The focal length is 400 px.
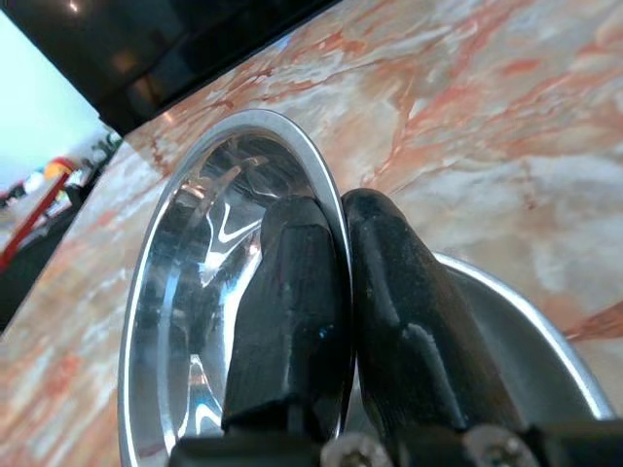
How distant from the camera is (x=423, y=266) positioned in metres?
0.07

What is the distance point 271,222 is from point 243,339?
3.0 cm

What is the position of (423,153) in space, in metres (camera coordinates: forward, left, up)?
(0.290, -0.082, 0.057)

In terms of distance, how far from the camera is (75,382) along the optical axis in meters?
0.33

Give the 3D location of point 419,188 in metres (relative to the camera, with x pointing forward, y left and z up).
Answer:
(0.264, -0.072, 0.028)

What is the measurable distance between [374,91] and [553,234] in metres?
0.26

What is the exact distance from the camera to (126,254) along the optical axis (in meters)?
0.44

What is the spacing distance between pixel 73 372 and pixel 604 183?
41.6 cm

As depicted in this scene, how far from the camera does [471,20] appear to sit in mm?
392

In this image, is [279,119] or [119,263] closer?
[279,119]

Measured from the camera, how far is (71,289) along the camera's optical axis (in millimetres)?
482

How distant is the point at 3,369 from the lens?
0.44 meters

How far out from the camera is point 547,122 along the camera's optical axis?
24.6 centimetres

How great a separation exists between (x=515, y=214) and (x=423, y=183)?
0.225ft

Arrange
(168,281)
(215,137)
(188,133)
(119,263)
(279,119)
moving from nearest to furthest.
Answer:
(279,119) → (215,137) → (168,281) → (119,263) → (188,133)

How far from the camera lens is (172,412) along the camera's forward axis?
168mm

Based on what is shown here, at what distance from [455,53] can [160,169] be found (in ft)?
1.38

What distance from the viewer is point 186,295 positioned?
7.29 inches

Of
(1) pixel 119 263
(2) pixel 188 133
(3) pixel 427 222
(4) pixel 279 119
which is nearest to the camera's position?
(4) pixel 279 119

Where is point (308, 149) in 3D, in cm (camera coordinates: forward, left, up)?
(9.7, 0.1, 2.0)

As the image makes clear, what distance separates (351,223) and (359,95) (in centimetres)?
35.9

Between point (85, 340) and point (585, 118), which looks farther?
point (85, 340)

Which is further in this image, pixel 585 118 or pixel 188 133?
pixel 188 133
